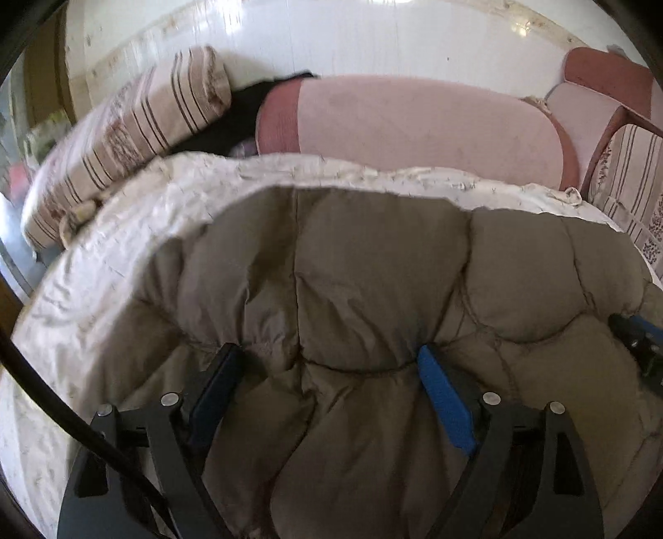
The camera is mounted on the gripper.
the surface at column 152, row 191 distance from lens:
43 centimeters
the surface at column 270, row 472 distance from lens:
7 centimeters
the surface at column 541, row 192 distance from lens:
39 centimeters
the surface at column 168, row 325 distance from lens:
12 centimeters
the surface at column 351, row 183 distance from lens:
43 centimeters
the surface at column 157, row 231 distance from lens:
35 centimeters
